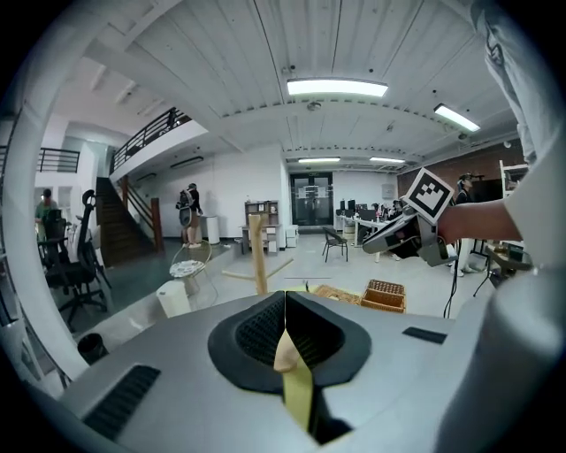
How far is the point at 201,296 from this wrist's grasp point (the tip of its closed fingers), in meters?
2.026

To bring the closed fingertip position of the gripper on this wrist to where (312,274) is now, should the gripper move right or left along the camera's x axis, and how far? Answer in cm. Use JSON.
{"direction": "right", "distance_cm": 47.9}

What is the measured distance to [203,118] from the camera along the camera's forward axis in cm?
166.2

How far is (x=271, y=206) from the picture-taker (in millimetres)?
3343

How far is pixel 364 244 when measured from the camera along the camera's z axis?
0.829 ft

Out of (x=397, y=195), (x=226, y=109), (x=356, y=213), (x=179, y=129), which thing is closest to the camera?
(x=226, y=109)

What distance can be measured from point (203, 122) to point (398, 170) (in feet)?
20.716

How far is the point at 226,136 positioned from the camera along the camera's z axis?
244.0cm

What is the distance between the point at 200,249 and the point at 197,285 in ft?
4.125

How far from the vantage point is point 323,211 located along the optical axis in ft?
15.035

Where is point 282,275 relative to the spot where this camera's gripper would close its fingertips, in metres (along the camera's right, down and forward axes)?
(-0.022, 0.787, 2.035)

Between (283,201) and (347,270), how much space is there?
7.384 feet

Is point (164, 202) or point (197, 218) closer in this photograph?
point (197, 218)

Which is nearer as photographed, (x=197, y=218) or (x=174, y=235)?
(x=197, y=218)

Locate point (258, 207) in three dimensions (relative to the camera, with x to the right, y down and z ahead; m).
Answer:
(-0.638, -0.464, 3.388)

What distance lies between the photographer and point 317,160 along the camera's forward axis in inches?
136.40

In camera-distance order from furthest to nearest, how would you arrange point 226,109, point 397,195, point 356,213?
1. point 397,195
2. point 356,213
3. point 226,109

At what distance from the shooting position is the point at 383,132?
2.360m

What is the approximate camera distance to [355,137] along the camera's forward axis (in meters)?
2.827

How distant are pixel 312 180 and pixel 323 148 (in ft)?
3.891

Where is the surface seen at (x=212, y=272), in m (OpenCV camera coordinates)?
(-1.240, 0.821, 2.112)

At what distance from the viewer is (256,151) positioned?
10.610ft

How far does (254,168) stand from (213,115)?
5.397 ft

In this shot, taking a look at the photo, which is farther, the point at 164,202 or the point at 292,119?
the point at 164,202

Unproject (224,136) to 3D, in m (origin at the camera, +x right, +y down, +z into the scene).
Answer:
(-1.242, -1.866, 2.363)

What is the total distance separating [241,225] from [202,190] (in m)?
1.620

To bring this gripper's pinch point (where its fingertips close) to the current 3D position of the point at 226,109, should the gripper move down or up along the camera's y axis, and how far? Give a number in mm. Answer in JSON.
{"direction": "up", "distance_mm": 2078}
